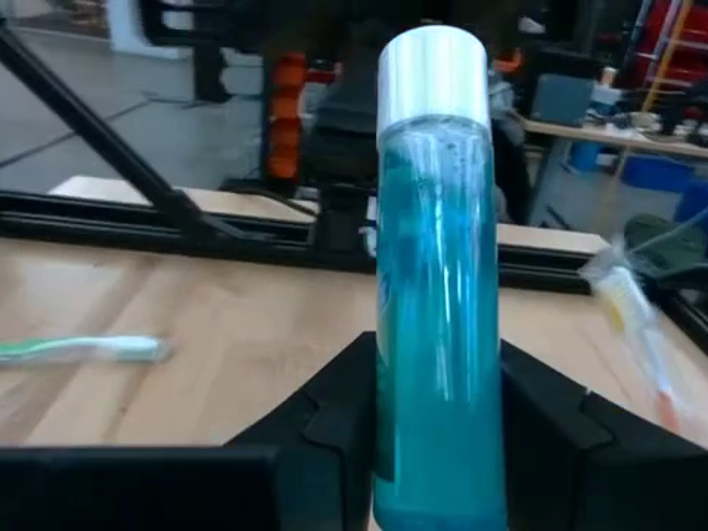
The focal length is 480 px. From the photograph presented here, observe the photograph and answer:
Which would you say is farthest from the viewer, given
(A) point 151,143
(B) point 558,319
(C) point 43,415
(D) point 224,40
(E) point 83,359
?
(A) point 151,143

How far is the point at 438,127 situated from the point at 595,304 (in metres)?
0.488

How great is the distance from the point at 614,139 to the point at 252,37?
2074 millimetres

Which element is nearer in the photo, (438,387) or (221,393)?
(438,387)

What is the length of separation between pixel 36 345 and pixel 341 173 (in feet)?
0.920

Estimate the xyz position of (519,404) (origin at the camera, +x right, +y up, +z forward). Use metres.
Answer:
(0.027, -0.022, 0.075)

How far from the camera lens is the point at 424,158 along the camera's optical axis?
0.085m

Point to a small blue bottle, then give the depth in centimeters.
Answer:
[438,280], 7.8 centimeters

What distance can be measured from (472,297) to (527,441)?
24mm

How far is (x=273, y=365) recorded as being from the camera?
0.366 meters

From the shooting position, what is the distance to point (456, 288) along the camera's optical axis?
77mm

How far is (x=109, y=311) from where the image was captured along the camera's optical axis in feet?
1.316

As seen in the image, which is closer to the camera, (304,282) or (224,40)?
(224,40)

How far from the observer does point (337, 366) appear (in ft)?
0.273

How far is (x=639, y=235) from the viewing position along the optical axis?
2.681m

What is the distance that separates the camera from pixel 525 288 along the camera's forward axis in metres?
0.512

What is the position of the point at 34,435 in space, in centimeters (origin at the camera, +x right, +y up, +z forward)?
(-18.9, -10.1, 28.8)

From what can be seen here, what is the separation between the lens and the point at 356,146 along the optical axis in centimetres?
44.7
